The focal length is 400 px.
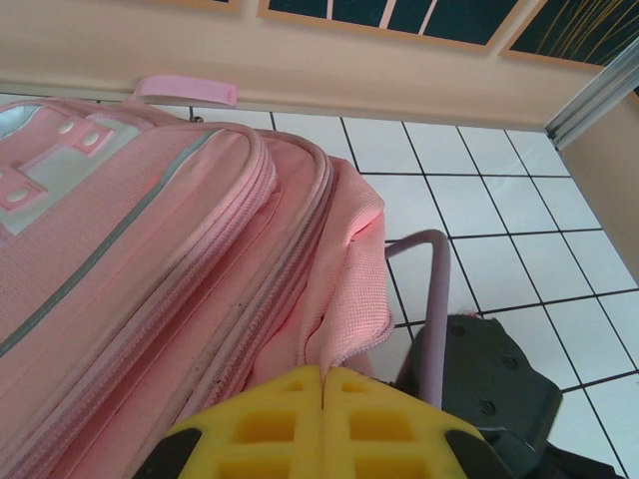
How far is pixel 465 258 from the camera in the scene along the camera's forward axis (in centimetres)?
49.0

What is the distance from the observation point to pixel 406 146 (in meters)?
0.560

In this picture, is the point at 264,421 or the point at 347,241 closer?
the point at 264,421

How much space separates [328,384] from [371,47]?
511mm

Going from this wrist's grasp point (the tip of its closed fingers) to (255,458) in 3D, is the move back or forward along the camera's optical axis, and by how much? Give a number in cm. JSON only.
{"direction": "back", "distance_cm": 3.4}

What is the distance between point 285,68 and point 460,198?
0.290 meters

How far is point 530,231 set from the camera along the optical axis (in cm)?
55.2

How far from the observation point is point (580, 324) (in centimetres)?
49.3

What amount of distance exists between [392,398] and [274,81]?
506 mm

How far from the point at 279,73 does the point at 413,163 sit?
0.709ft

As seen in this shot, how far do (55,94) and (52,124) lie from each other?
0.536ft

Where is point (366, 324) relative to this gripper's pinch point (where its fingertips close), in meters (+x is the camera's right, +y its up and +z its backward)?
(0.012, 0.012, -0.013)

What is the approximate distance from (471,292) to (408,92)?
0.310 meters

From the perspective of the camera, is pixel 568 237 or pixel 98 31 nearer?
pixel 98 31

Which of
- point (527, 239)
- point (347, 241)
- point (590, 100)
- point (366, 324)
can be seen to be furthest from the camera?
point (590, 100)

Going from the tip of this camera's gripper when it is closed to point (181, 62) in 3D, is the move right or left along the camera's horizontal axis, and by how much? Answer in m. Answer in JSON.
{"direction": "left", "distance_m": 0.161}

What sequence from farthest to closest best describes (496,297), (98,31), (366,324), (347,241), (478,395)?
(496,297)
(98,31)
(478,395)
(347,241)
(366,324)

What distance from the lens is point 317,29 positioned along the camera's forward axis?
46.4 centimetres

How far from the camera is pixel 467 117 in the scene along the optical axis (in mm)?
648

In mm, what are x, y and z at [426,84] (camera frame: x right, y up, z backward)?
(161, 232, -579)

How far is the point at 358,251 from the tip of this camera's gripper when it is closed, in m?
0.045

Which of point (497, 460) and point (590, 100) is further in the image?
point (590, 100)

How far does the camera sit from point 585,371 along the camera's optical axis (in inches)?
18.05

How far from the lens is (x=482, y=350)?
0.183 meters

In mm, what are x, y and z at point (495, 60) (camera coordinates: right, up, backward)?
(258, 263, -567)

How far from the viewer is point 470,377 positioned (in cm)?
17.4

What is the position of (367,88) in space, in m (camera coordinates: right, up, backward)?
(0.072, 0.219, -0.561)
